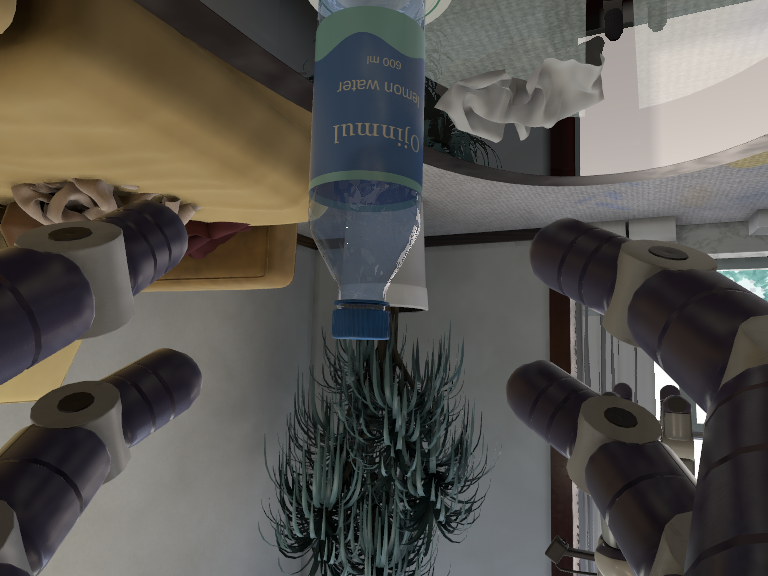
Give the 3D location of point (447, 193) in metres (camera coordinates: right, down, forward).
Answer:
(0.296, -0.441, 2.501)

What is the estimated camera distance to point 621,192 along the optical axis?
2410mm

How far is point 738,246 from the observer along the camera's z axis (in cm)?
282.7

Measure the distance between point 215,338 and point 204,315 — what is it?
14.3 cm

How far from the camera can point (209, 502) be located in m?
2.711

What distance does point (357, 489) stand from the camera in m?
2.350

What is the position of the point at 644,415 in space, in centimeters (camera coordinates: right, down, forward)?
(8.8, 4.3, 18.2)

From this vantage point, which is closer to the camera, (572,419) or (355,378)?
(572,419)

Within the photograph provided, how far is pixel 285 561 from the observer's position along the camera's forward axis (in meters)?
3.258

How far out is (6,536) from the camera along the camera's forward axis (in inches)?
4.93

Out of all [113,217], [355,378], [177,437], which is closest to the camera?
[113,217]

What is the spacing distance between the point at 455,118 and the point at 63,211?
76.9 cm

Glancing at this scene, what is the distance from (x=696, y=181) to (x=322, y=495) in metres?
2.081

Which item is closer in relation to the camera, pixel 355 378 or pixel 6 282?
pixel 6 282

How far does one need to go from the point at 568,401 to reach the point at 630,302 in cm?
5.4

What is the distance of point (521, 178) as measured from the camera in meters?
0.682

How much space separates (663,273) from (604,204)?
8.810 feet

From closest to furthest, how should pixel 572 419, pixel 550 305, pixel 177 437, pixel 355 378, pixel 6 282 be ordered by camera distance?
pixel 6 282
pixel 572 419
pixel 355 378
pixel 177 437
pixel 550 305

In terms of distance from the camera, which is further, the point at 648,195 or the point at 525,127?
the point at 648,195

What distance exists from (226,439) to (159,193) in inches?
84.14

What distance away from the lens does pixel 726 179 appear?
2.199 metres

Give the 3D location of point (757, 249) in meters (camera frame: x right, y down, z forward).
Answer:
(1.943, -0.200, 2.789)

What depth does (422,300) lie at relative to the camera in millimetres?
2489
